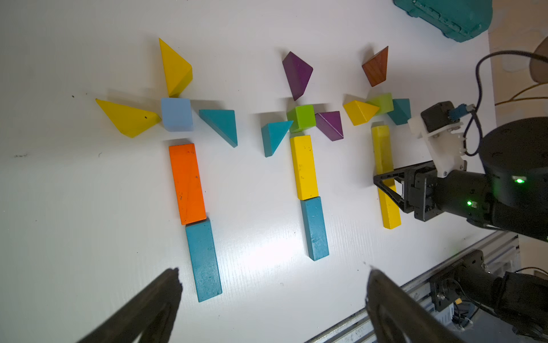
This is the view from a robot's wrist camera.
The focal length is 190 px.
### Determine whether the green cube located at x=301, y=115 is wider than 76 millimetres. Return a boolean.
False

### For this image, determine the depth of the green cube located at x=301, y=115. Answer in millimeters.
270 millimetres

